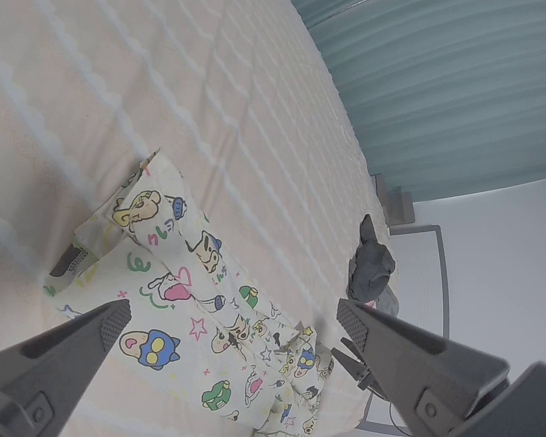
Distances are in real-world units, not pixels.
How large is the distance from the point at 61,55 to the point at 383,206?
1.991 m

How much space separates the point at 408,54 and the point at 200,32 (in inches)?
52.39

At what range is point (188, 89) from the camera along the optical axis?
0.252 metres

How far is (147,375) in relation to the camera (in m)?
0.162

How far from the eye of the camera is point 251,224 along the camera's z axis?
1.112ft

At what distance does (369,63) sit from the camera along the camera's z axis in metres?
1.111

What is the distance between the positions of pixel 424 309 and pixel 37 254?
6.016 feet

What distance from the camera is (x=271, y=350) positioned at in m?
0.306

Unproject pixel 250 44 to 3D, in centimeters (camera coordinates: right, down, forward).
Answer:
(-3.6, -39.1, 40.8)

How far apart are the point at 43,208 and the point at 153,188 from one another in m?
0.096

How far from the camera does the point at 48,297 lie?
110 mm

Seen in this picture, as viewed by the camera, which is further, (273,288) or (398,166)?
(398,166)

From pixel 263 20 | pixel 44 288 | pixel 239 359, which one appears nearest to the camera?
pixel 44 288

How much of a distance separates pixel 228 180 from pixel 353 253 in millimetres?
678

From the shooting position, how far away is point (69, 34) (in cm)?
11.7

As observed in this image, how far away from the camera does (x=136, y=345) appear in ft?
0.499

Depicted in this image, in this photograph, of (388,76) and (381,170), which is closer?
(388,76)

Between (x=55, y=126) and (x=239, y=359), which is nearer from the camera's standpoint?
(x=55, y=126)

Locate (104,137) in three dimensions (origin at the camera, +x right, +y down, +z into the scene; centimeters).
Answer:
(-15.7, -7.4, 16.1)

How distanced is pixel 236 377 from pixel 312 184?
1.495ft

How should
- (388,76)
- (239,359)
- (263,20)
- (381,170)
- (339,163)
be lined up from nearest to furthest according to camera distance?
(239,359), (263,20), (339,163), (388,76), (381,170)

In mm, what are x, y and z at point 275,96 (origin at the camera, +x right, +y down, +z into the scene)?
(12, -276, 463)

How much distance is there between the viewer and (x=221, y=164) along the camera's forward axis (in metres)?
0.295
